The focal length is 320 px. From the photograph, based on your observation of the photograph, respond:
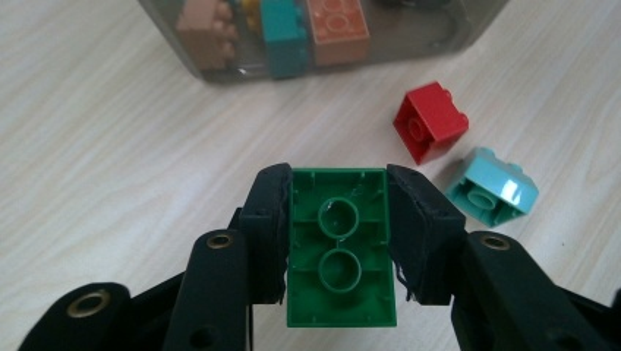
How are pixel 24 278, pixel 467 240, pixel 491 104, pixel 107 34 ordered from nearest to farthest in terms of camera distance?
pixel 467 240 → pixel 24 278 → pixel 491 104 → pixel 107 34

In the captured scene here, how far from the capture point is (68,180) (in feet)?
0.612

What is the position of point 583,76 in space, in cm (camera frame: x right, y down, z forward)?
(17.6, -6.4, 20.3)

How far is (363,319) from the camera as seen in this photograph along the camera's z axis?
0.089m

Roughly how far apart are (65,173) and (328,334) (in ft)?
0.583

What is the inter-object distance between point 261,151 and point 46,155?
133 mm

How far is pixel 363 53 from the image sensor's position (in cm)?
19.5

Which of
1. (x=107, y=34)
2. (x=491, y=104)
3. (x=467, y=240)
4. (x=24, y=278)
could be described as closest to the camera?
(x=467, y=240)

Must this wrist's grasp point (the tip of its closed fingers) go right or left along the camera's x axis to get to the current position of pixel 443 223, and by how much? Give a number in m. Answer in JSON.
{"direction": "right", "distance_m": 0.021}

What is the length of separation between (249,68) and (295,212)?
0.126 meters

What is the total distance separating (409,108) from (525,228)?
0.090m

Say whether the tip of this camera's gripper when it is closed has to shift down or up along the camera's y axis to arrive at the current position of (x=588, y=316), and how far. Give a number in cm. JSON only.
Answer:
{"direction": "down", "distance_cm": 2.0}

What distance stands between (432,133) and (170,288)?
5.34 inches

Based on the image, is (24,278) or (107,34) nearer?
(24,278)

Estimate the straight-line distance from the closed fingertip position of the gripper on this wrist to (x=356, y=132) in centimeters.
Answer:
8.9

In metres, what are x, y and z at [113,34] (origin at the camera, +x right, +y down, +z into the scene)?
(-0.142, -0.102, 0.227)

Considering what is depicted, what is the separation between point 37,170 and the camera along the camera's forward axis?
0.189m

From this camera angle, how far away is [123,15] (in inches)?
9.18

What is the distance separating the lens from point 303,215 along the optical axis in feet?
0.325

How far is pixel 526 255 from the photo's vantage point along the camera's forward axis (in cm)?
6.7

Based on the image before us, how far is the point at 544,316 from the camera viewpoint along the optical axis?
50 mm

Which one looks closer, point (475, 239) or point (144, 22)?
point (475, 239)

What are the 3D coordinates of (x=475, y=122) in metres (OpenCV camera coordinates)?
(0.101, -0.033, 0.194)

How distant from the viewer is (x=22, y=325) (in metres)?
0.159

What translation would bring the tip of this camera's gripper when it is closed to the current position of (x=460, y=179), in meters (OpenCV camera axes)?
(0.063, -0.006, 0.040)

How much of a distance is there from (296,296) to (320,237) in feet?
0.059

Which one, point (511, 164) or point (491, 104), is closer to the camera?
point (511, 164)
